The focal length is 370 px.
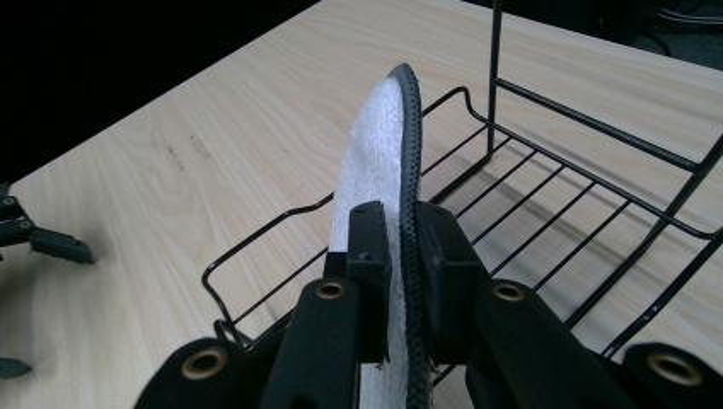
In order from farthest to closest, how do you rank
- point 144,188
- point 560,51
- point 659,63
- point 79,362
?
point 144,188, point 560,51, point 659,63, point 79,362

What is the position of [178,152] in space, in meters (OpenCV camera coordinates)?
(-0.176, -0.051, 0.356)

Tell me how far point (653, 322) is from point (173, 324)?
10.61 inches

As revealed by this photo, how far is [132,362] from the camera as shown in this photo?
0.231 meters

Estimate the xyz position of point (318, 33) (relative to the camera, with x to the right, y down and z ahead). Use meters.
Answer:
(-0.049, -0.202, 0.432)

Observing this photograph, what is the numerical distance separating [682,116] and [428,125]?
0.539 feet

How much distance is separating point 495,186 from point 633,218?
0.077 metres

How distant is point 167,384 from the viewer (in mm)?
52

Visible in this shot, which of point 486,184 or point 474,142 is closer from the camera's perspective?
point 486,184

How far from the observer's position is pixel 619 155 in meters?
0.233

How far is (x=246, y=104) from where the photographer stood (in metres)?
0.376

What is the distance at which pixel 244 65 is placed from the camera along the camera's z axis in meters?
0.429

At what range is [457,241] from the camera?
0.268 feet

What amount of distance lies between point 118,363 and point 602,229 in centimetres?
29.4

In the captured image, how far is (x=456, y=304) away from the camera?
0.075 metres

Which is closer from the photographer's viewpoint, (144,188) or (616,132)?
(616,132)

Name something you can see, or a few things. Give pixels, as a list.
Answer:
- insole (375, 154)

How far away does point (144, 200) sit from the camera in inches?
12.79
